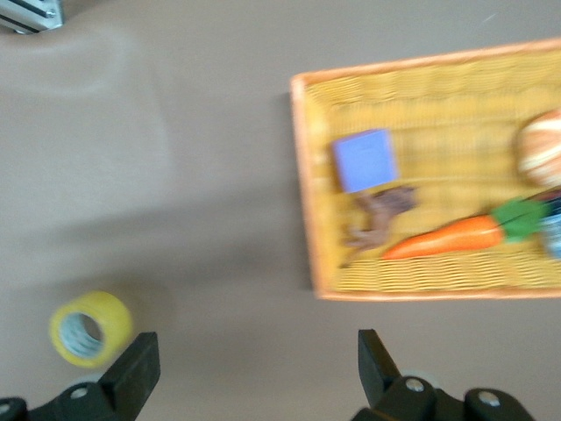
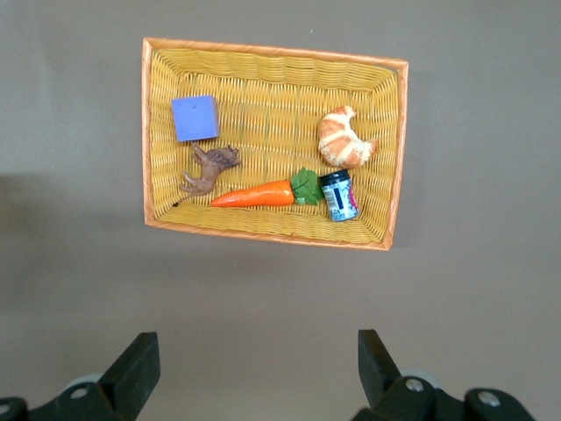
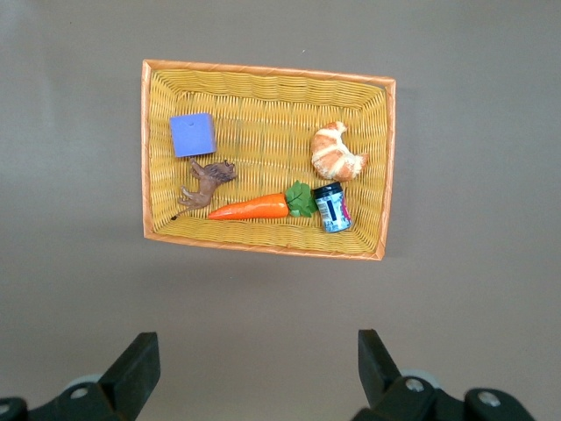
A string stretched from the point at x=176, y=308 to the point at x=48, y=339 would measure 257 millimetres.
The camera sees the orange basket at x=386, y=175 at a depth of 535 millimetres.
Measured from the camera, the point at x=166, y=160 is 574 millimetres away.
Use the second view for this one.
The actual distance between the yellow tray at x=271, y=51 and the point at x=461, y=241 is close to 440 millimetres.
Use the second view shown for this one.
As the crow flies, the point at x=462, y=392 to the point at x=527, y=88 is 540 millimetres.
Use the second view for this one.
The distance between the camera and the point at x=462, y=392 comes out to 618 millimetres.
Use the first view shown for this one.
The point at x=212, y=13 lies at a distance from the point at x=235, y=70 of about 84 millimetres.
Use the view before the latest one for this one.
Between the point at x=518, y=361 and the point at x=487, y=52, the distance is 540 millimetres.
